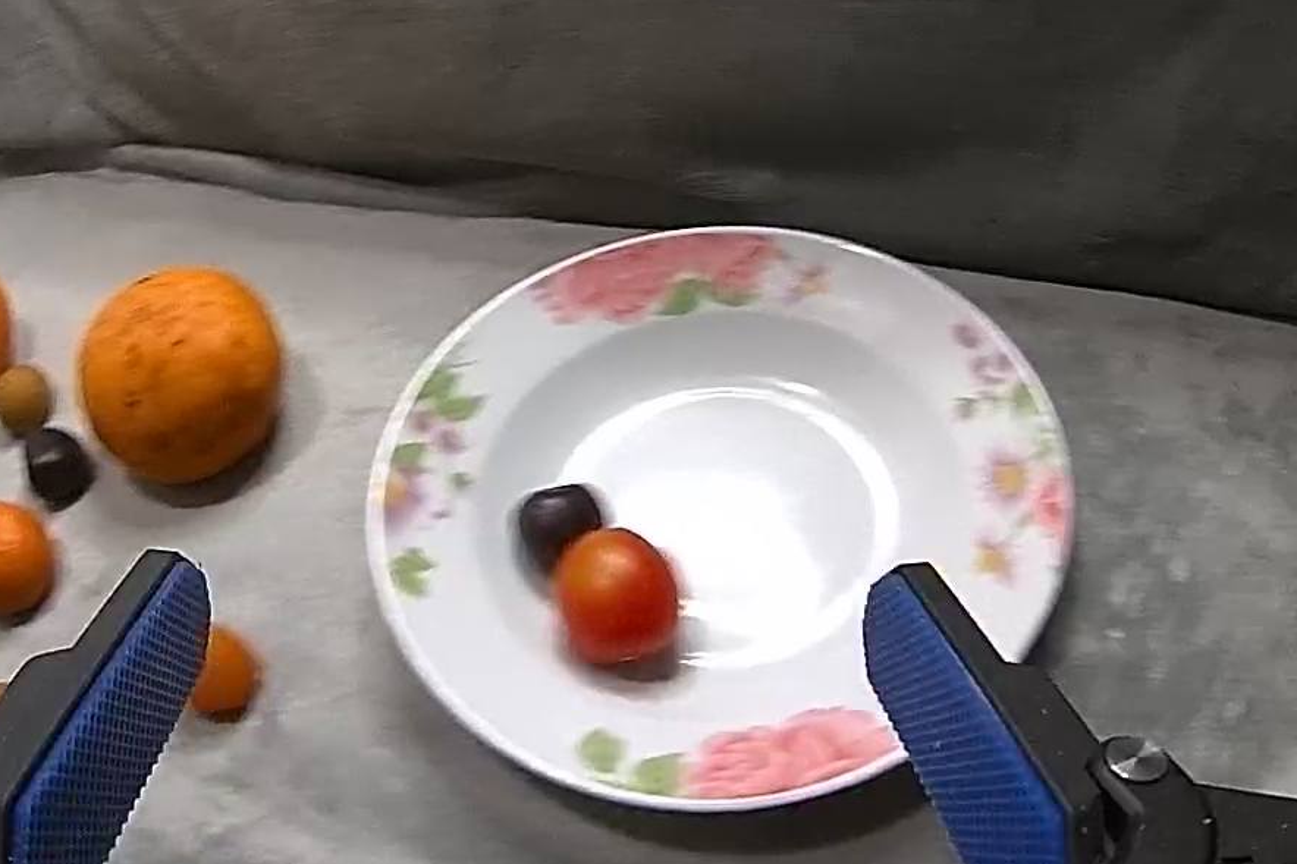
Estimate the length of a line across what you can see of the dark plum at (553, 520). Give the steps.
Physical size ≈ 2.4 cm
Opposite edges: (518, 554), (587, 489)
Size in pixels = √((587 − 518)² + (554 − 489)²) = 95 px
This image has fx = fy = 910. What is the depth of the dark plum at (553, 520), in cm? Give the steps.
Distance from the camera = focal length × physical size ÷ size in pixels = 910 × 2.4 ÷ 95 = 23.0 cm
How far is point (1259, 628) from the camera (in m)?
0.172
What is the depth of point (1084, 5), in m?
0.217
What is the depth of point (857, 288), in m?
0.260
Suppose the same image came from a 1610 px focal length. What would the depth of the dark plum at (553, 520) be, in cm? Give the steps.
Distance from the camera = focal length × physical size ÷ size in pixels = 1610 × 2.4 ÷ 95 = 40.7 cm
